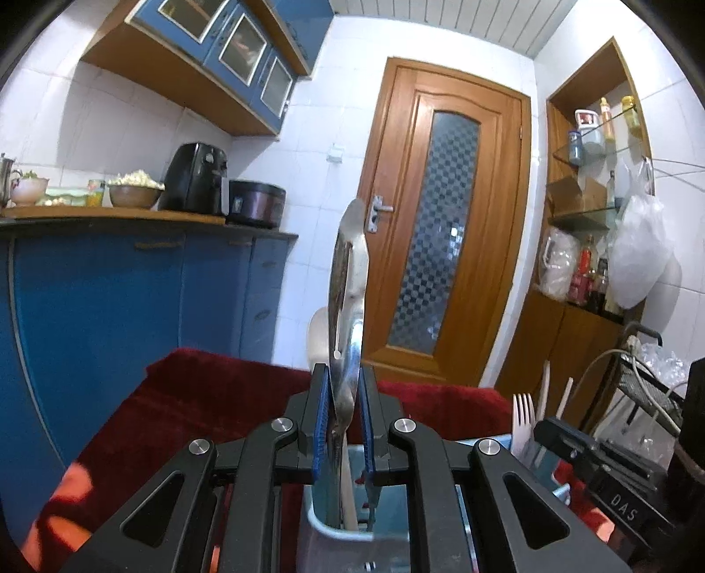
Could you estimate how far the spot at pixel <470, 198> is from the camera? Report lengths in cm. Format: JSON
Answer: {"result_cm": 119.4}
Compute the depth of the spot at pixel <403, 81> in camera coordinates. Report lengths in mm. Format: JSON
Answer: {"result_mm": 1105}
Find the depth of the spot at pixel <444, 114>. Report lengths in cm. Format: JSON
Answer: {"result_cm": 112.2}
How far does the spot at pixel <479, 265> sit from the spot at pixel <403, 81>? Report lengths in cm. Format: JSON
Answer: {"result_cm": 108.9}
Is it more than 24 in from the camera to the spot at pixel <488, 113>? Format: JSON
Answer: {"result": true}
